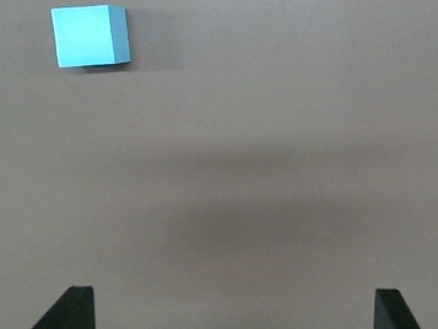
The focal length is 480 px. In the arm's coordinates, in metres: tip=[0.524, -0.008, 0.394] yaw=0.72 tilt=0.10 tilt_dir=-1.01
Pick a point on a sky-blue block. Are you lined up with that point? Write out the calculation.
Sky-blue block: at (89, 37)
Spot straight below the gripper: (263, 107)
Offset right in the picture ≈ -0.179 m
Offset up in the picture ≈ 0.086 m
Picture right, in the arm's axes = (cos(yaw), sin(yaw)) = (cos(0.72), sin(0.72)) = (0.752, 0.659)
Picture up, in the arm's axes = (-sin(yaw), cos(yaw)) = (-0.659, 0.752)
Move = offset right * picture right + offset up * picture up = -0.179 * (0.752, 0.659) + 0.086 * (-0.659, 0.752) = (-0.191, -0.053) m
New position = tip + move = (0.524, -0.008) + (-0.191, -0.053) = (0.333, -0.061) m
Length of the move = sqrt((-0.191)^2 + (-0.053)^2) = 0.198 m
Lined up (within 0.02 m)? 0.198 >= 0.02, so no
